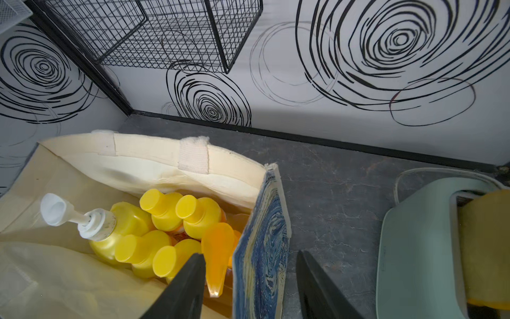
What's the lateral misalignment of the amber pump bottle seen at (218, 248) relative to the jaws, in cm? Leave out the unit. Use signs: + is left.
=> 2.9
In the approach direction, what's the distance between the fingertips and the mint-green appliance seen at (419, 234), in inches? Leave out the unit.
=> 4.3
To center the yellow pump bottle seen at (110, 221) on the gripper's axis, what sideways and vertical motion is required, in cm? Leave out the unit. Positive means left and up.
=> [18.2, -8.3]
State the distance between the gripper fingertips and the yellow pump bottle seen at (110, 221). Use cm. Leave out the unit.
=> 22.8
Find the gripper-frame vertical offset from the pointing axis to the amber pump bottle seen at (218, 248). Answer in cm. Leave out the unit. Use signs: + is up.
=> -5.2
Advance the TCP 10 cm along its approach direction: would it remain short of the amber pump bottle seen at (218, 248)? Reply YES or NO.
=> NO.
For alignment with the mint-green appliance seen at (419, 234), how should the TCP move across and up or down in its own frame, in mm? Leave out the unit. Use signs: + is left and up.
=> [-226, -103]
